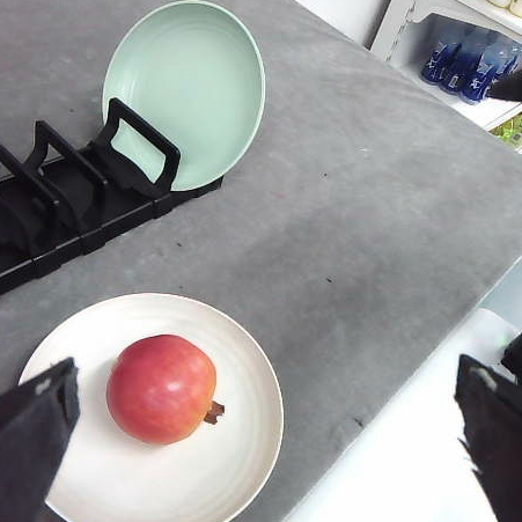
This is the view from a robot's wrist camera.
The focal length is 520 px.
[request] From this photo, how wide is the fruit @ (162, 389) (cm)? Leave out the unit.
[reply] 8.0
